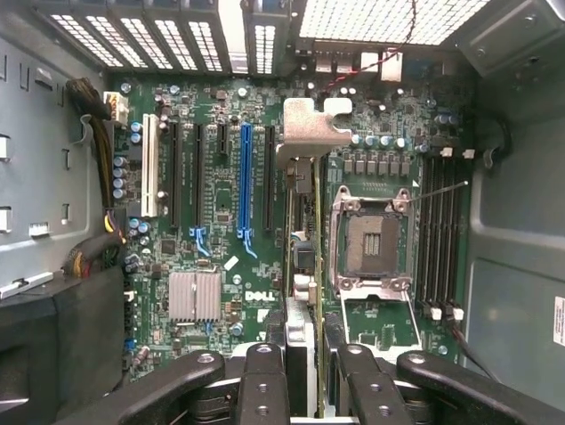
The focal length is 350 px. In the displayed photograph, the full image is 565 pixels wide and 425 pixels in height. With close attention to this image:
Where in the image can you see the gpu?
(307,142)

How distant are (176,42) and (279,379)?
0.755 feet

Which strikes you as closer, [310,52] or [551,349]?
[551,349]

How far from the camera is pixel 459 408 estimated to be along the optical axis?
0.285 feet

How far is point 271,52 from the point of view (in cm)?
25.1

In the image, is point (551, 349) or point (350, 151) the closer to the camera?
point (551, 349)

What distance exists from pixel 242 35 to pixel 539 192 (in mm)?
234

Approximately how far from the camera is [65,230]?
246 mm

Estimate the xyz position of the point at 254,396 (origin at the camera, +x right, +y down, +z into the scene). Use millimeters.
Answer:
(-6, 41, 78)

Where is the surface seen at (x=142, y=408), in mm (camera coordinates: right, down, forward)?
(-31, 43, 76)

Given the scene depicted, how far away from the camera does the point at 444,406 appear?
92 millimetres

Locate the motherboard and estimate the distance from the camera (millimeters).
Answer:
(221, 265), 312 millimeters

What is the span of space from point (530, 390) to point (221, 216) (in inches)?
10.57

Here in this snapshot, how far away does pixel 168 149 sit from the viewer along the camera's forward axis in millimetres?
305

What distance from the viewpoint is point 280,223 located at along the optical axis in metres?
0.312

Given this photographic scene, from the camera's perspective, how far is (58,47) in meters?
0.232

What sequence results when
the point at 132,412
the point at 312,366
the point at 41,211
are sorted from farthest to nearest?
the point at 41,211, the point at 312,366, the point at 132,412

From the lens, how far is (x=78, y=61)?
0.257 m

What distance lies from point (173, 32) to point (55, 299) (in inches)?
6.99
